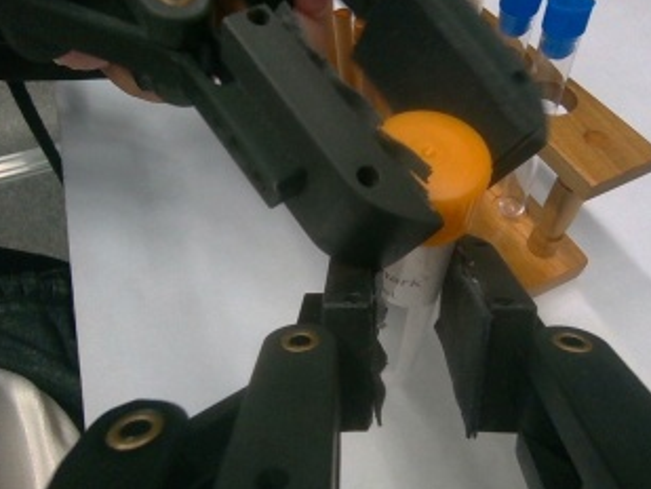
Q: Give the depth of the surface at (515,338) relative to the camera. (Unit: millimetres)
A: Approximately 72 mm
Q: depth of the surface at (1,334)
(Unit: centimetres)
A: Approximately 28.4 cm
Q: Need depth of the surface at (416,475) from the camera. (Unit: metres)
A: Approximately 0.182 m
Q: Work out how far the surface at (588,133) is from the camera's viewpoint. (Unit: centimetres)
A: Approximately 16.7 cm
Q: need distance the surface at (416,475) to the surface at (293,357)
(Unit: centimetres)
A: Approximately 14.5 cm
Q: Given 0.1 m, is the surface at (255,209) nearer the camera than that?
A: No
